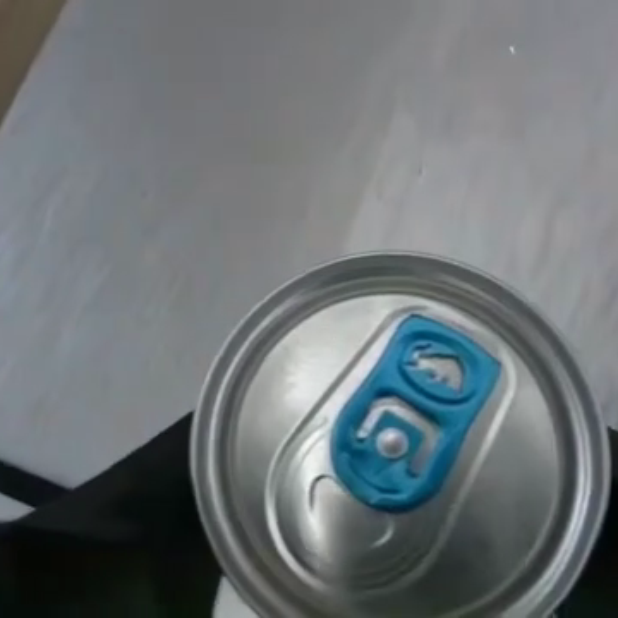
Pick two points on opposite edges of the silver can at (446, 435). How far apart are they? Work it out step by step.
Real span: about 5.2 cm
Opposite edges: (193, 435), (605, 435)
Apparent span = 605 - 193 = 412 px
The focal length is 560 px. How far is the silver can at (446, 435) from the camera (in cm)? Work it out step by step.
Distance = focal length * real span / apparent span = 560 * 5.2 / 412 = 7.1 cm
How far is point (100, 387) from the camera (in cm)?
22.6
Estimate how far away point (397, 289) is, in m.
0.079
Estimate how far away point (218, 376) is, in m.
0.076
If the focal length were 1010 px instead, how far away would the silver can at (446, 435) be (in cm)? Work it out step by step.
Distance = focal length * real span / apparent span = 1010 * 5.2 / 412 = 12.7 cm
